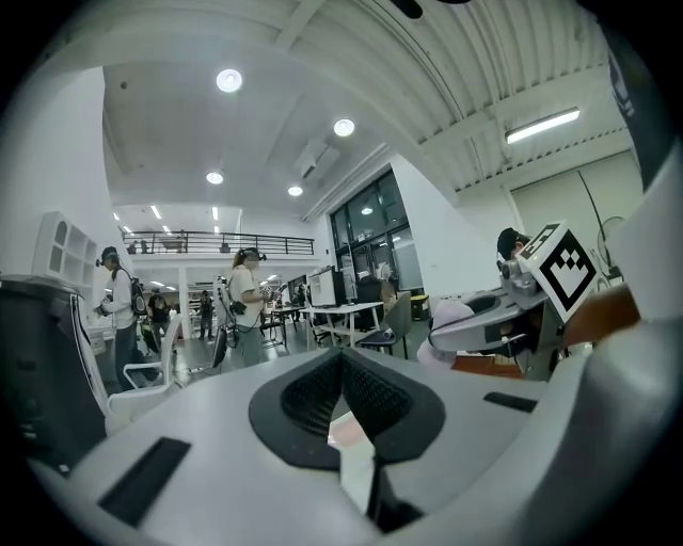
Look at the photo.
| lens-to-soap at pixel 450,317 distance (m) | 0.16 |
| pixel 312,172 depth from viewpoint (m) | 4.85 |
| pixel 404,323 depth value (m) | 1.32 |
| estimated depth of pixel 240,358 (m) | 2.29 |
| deeper of pixel 377,143 and pixel 219,236 | pixel 219,236 |
| camera-to-pixel 354,229 distance (m) | 5.66 |
| distance from camera to pixel 354,157 (m) | 4.65 |
| 3D dist the soap at pixel 450,317 to pixel 354,157 (m) | 5.87 |
